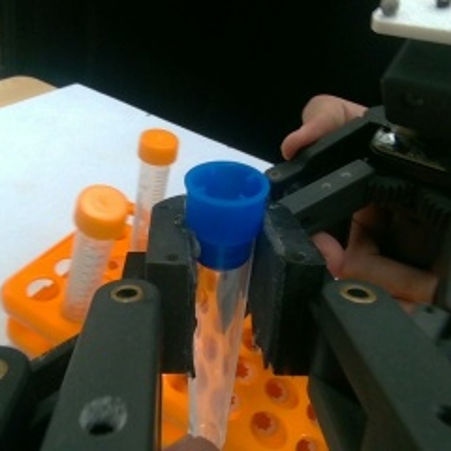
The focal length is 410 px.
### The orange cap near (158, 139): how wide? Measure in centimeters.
1.9 centimeters

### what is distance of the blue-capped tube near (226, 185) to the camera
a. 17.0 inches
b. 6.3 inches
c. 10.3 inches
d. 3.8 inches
d

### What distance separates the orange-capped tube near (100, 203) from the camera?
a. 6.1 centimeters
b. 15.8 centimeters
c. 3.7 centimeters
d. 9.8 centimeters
b

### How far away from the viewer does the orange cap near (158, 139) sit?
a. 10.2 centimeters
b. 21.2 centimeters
b

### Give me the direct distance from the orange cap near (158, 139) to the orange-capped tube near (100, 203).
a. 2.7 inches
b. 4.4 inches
a

